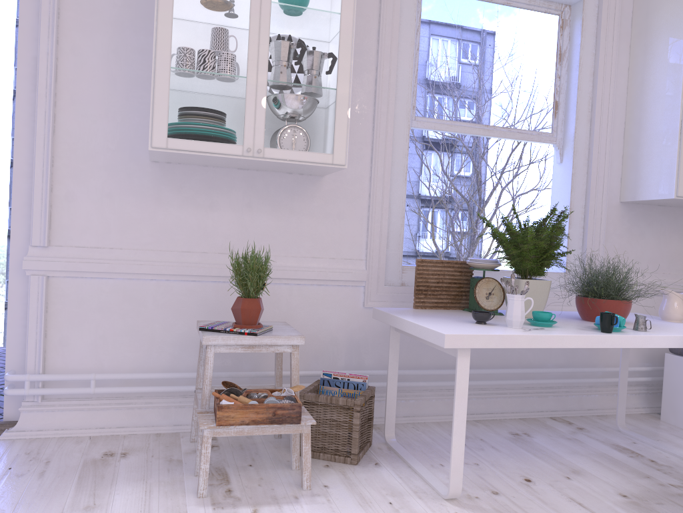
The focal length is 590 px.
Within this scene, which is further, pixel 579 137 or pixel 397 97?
pixel 579 137

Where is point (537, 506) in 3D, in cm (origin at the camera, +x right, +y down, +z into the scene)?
(71, 90, 214)

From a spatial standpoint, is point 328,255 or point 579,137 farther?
point 579,137

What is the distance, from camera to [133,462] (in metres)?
2.34

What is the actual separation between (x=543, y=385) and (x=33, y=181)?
2.82 metres

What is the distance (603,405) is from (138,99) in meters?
3.02

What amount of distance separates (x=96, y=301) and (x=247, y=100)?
44.5 inches

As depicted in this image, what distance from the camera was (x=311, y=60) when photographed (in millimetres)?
2495

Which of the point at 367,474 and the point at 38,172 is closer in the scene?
the point at 367,474

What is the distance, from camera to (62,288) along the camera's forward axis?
2.62 meters

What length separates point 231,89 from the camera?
7.89 feet

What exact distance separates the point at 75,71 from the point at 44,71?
12cm

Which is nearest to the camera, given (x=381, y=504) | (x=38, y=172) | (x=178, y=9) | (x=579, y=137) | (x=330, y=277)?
(x=381, y=504)

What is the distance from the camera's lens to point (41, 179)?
2558 mm

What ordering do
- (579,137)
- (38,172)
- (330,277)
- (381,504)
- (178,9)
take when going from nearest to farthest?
(381,504)
(178,9)
(38,172)
(330,277)
(579,137)

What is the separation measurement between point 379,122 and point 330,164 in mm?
592

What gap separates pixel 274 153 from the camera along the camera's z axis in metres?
2.47

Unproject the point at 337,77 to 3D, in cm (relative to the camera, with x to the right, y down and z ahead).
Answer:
(-2, -76, 253)

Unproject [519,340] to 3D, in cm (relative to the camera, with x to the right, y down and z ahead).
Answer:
(64, 30, 213)

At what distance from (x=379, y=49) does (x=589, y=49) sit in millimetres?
1314

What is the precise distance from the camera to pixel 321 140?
252cm

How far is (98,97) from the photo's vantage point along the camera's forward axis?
2626 millimetres

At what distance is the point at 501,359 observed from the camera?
3278 millimetres
